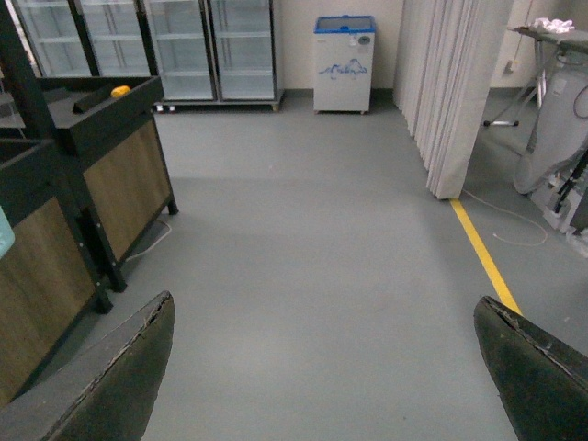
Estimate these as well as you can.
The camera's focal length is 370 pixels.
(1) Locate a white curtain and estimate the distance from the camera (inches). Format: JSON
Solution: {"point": [450, 83], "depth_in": 73}
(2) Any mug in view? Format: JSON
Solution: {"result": false}
